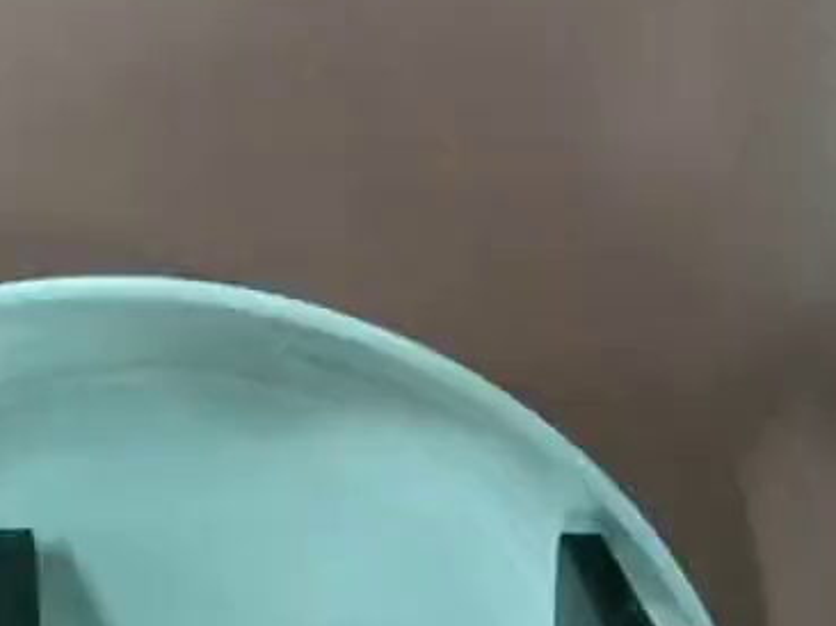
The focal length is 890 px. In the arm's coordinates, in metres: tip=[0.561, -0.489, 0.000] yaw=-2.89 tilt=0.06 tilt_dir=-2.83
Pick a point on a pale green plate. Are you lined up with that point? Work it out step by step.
Pale green plate: pixel (295, 519)
Going straight down, the gripper lands at: (302, 544)
Gap right in the image ≈ 0.000 m
Gap up in the image ≈ 0.006 m
Image right, in the arm's axes = (cos(yaw), sin(yaw)) = (cos(-2.89), sin(-2.89)) = (-0.969, -0.249)
Image up, in the arm's axes = (-sin(yaw), cos(yaw)) = (0.249, -0.969)
Move = gap right × image right + gap up × image up = 0.000 × (-0.969, -0.249) + 0.006 × (0.249, -0.969) = (0.001, -0.006) m
New position = tip + move = (0.561, -0.489) + (0.001, -0.006) = (0.562, -0.495) m
Distance to move = √(0.001² + (-0.006)²) = 0.006 m
Lined up (within 0.02 m)? 0.006 < 0.02, so yes
